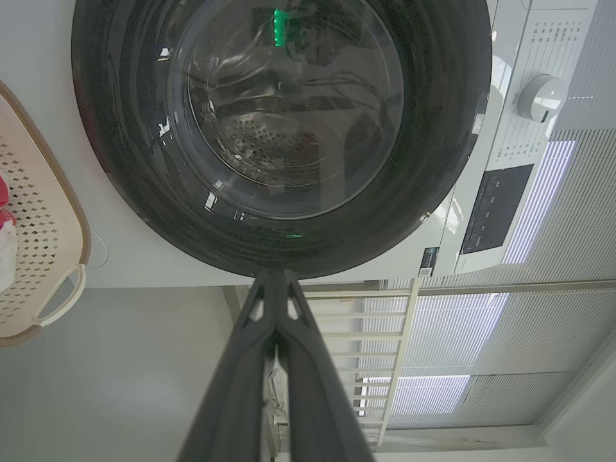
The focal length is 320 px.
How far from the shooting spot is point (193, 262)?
53.4cm

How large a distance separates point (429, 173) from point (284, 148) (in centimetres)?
20.0

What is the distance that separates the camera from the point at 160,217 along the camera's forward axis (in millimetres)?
429

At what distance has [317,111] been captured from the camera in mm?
431

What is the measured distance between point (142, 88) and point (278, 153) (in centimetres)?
19.6

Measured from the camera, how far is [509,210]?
19.73 inches

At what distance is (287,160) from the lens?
0.466 metres

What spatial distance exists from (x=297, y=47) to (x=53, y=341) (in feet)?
2.233

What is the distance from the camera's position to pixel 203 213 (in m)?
0.445

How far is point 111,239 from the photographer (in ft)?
1.654

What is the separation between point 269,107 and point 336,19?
136mm

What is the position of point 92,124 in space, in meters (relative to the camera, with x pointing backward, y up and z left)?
(-0.355, 0.129, 0.260)

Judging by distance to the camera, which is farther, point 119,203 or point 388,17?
point 119,203

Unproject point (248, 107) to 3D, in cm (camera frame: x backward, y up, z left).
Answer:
(-43.2, 17.3, 8.4)

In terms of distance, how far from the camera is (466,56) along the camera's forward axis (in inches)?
12.96

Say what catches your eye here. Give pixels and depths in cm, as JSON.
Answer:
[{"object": "basket", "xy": [59, 211], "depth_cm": 43.4}, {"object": "door", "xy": [131, 192], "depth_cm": 40.4}]

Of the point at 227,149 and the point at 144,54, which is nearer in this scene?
the point at 144,54
